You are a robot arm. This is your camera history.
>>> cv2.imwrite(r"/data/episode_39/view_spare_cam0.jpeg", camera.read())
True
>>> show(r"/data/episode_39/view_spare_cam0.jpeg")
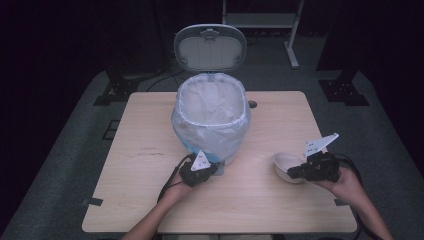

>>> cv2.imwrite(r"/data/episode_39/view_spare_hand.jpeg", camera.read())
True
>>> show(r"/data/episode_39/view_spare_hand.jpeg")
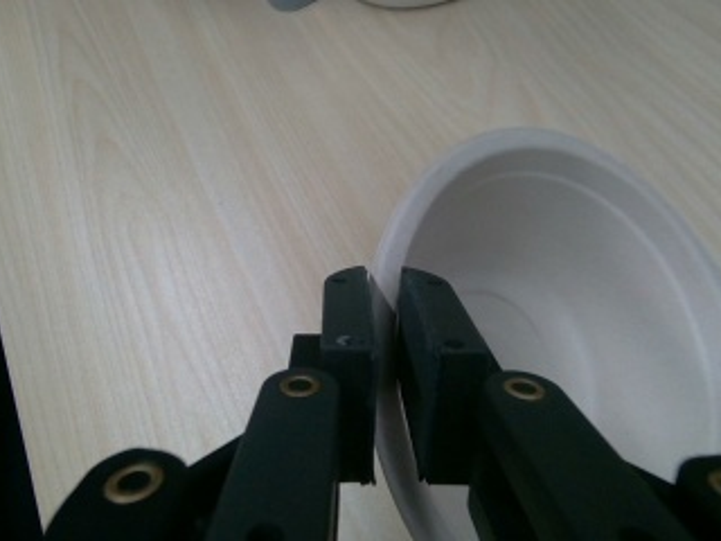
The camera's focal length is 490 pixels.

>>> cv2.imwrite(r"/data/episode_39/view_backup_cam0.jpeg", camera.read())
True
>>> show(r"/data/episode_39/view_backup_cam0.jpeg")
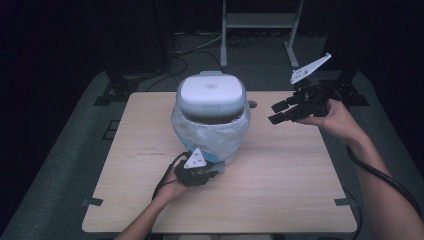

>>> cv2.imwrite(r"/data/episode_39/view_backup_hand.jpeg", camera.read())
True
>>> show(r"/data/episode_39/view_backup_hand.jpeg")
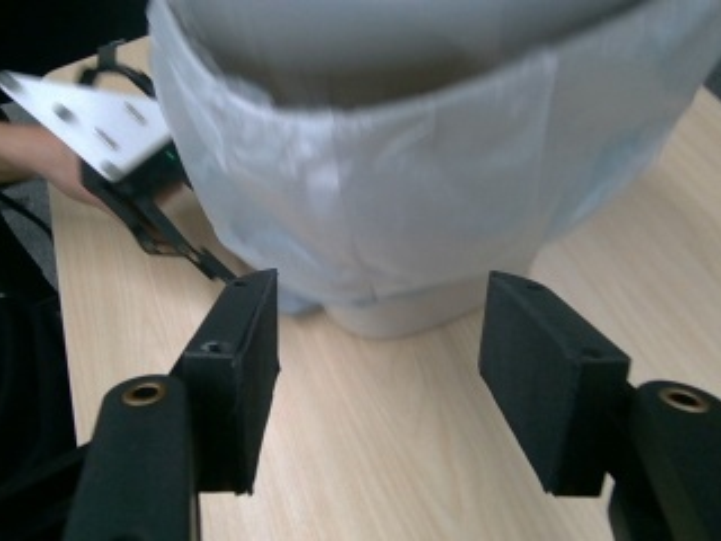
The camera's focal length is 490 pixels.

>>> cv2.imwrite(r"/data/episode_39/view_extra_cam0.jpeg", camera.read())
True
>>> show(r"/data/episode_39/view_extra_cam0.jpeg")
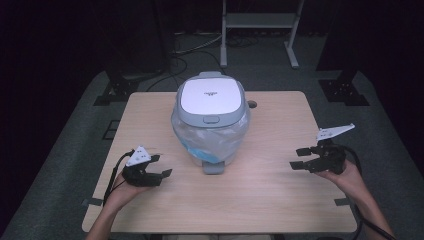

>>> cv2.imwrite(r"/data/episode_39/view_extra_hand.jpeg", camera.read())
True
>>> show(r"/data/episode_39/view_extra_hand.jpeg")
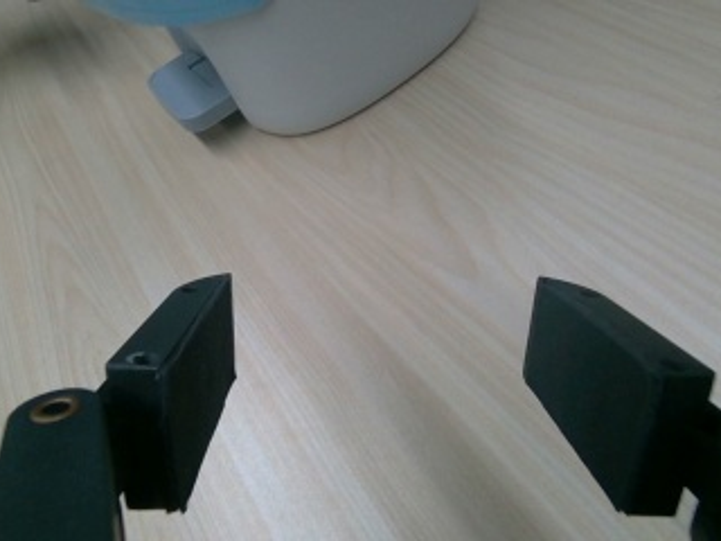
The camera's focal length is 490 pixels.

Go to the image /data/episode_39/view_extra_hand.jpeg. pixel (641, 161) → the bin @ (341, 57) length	15 centimetres
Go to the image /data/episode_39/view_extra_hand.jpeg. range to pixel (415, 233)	24 centimetres
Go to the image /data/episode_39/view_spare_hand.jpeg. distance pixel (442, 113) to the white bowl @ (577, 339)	11 centimetres
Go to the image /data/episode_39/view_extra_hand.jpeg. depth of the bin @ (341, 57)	25 centimetres
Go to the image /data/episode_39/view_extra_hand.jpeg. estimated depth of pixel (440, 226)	24 centimetres
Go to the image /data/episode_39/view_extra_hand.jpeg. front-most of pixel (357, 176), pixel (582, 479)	pixel (582, 479)
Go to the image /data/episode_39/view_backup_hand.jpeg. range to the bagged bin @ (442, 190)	17 centimetres
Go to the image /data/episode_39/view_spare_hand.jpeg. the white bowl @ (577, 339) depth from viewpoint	17 centimetres
